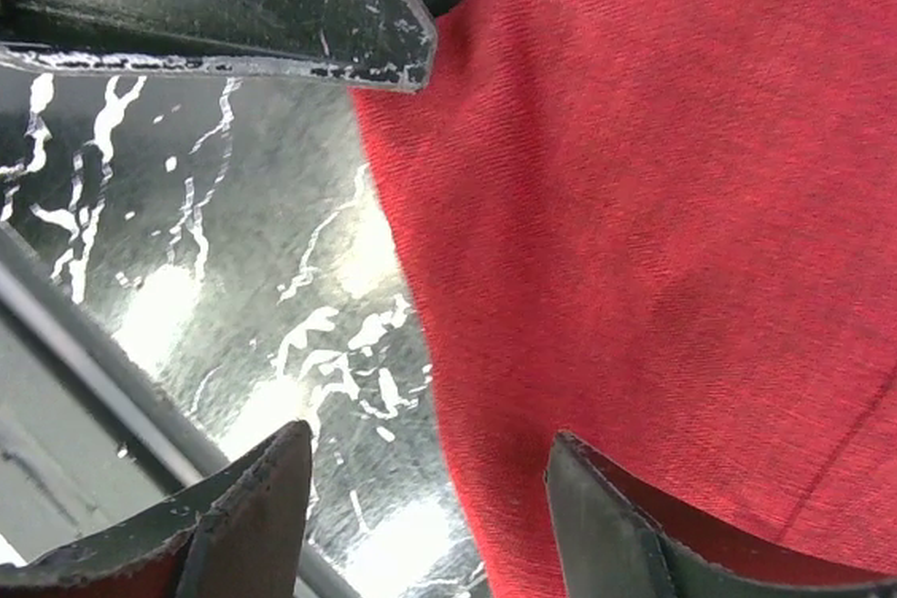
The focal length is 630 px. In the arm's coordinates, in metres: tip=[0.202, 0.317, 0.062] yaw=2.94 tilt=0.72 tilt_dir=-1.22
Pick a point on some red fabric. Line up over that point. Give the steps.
Red fabric: pixel (654, 180)
Spot straight below the gripper: (462, 409)
Error right in the picture ≈ 0.044 m
Error up in the picture ≈ 0.060 m
Picture right, in the arm's axes = (cos(yaw), sin(yaw)) = (cos(2.94), sin(2.94)) = (-0.980, 0.200)
Picture up, in the arm's axes = (-sin(yaw), cos(yaw)) = (-0.200, -0.980)
Move = error right × picture right + error up × picture up = 0.044 × (-0.980, 0.200) + 0.060 × (-0.200, -0.980) = (-0.055, -0.050) m
New position = tip + move = (0.202, 0.317) + (-0.055, -0.050) = (0.147, 0.267) m
Distance to move = √((-0.055)² + (-0.050)²) = 0.074 m
Lined up before moving (within 0.02 m)? 0.074 ≥ 0.02, so no
